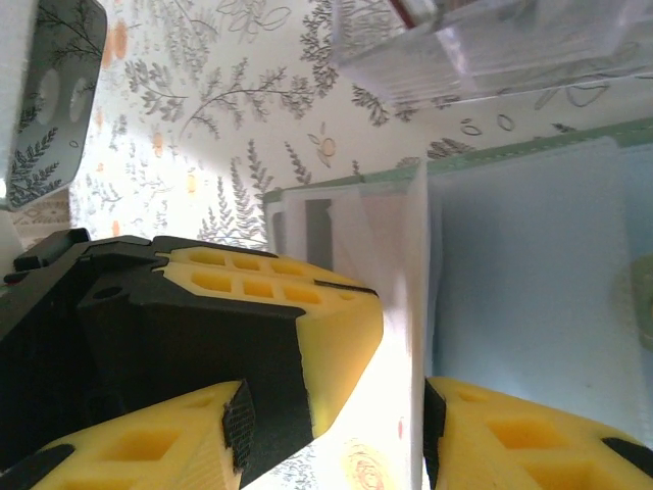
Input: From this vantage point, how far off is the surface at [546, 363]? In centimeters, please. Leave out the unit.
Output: 11.2
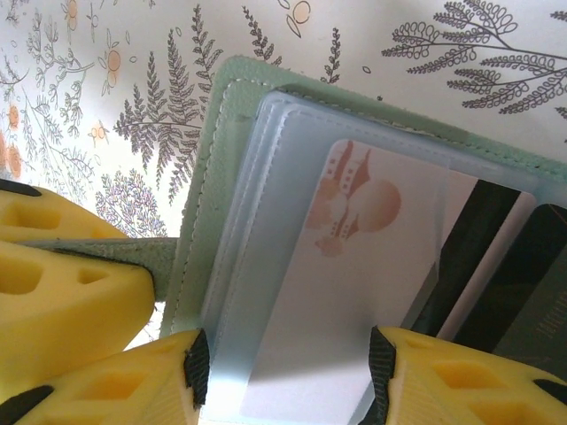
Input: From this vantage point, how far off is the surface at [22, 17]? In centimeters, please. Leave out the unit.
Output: 25.5
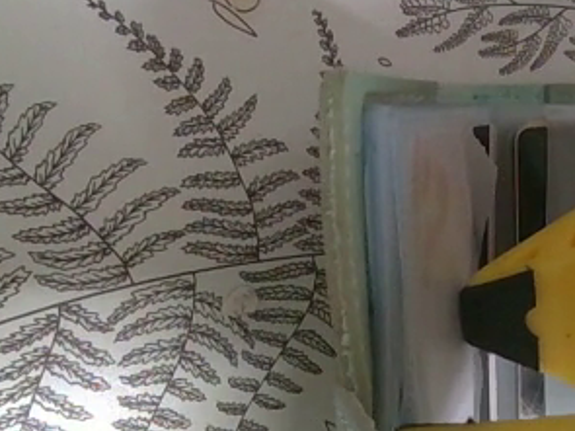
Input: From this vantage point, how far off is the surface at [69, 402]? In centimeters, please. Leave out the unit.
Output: 13.6
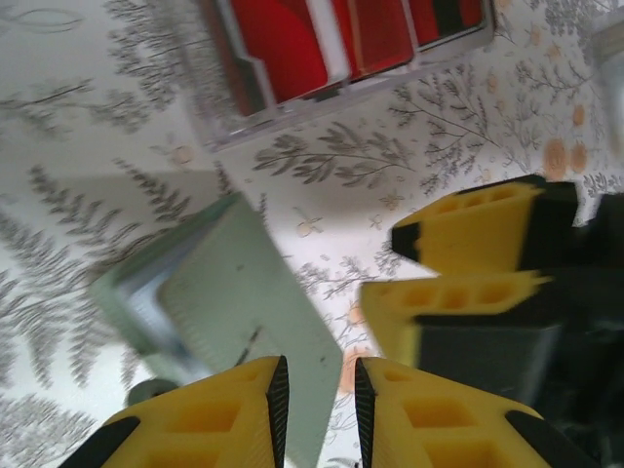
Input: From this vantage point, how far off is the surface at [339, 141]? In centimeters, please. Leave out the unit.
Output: 21.6
